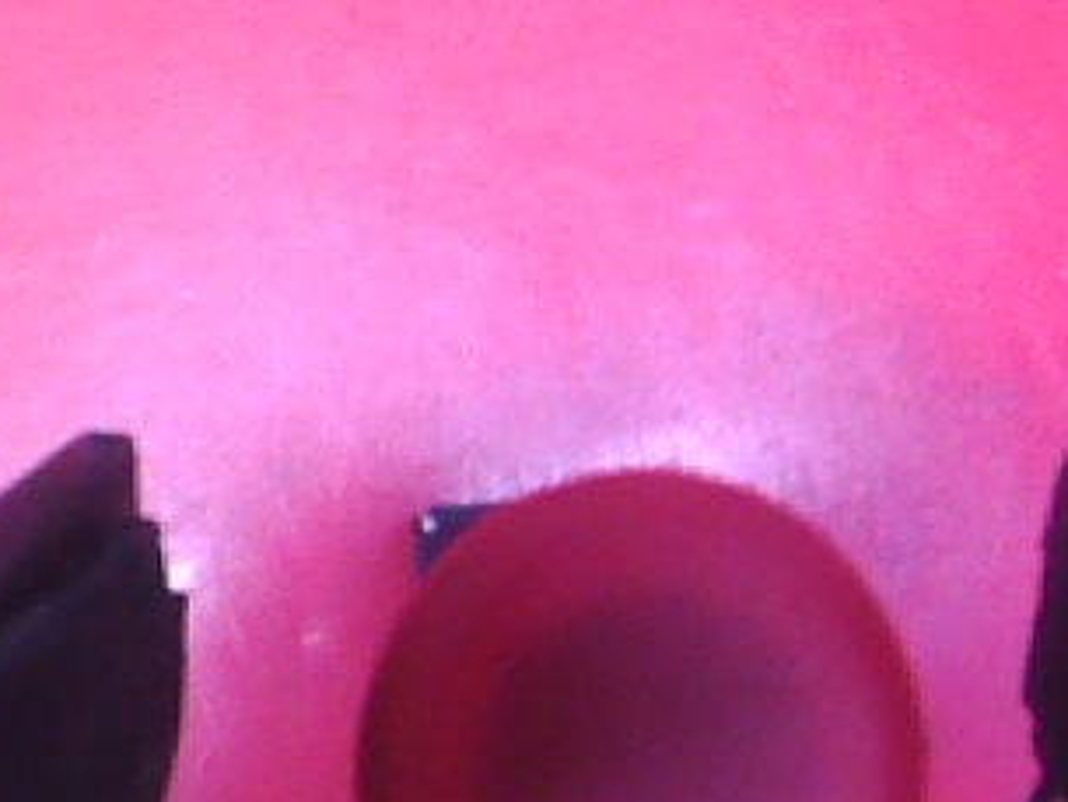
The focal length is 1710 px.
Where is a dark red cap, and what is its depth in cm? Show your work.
Position in the image: (649, 779)
Edge pixels: (358, 775), (926, 775)
Size in the image = 926 − 358 = 568 px
True size ≈ 4.0 cm
Distance from the camera = focal length × true size ÷ size in the image = 1710 × 4.0 ÷ 568 = 12.0 cm
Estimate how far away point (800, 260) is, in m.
0.20
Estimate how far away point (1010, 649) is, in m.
0.19
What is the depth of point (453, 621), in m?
0.12
